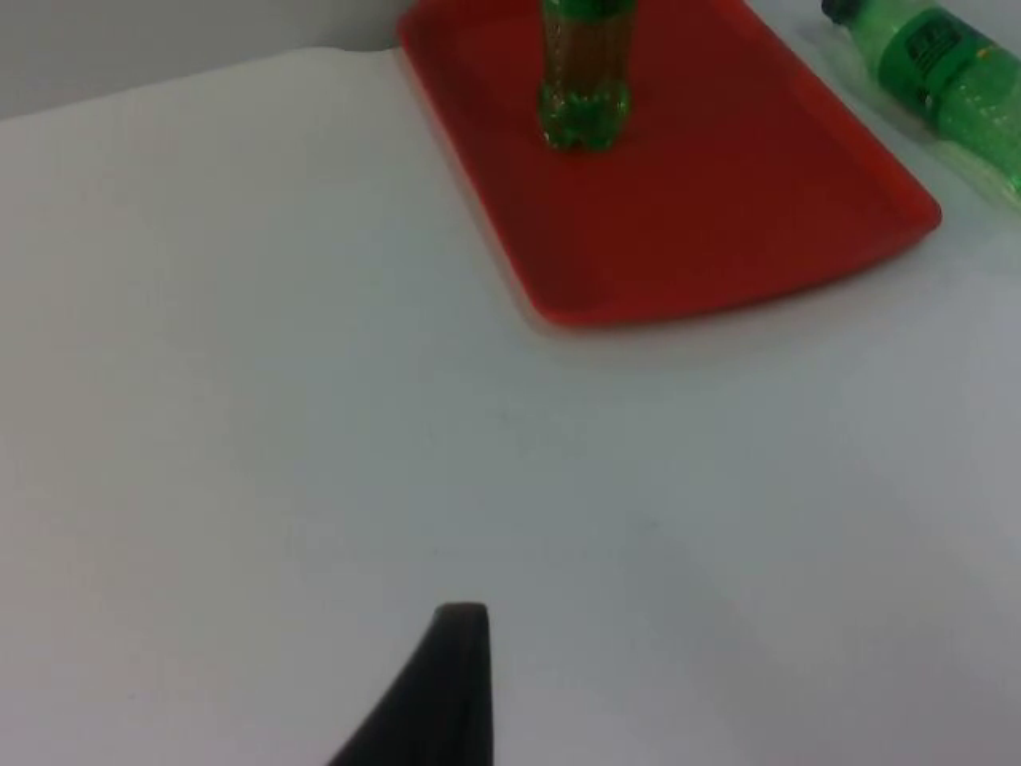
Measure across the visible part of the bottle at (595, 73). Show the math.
Actual size ≈ 5.0 cm
Edges: (546, 72), (626, 75)
Size in the image = √((626 - 546)² + (75 - 72)²) = 80 px
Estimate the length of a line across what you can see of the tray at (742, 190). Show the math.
Actual size ≈ 27.3 cm
Edges: (463, 162), (898, 162)
Size in the image = 898 - 463 = 435 px
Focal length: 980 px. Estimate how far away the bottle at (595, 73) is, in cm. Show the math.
Distance = focal length · actual size / size in the image = 980 · 5.0 / 80 = 61.2 cm
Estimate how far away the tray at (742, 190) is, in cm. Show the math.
Distance = focal length · actual size / size in the image = 980 · 27.3 / 435 = 61.5 cm
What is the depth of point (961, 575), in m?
0.445
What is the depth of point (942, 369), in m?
0.524
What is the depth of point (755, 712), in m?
0.404
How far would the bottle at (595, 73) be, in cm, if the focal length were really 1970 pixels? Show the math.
Distance = focal length · actual size / size in the image = 1970 · 5.0 / 80 = 123.1 cm
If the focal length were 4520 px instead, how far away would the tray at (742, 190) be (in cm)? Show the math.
Distance = focal length · actual size / size in the image = 4520 · 27.3 / 435 = 283.7 cm
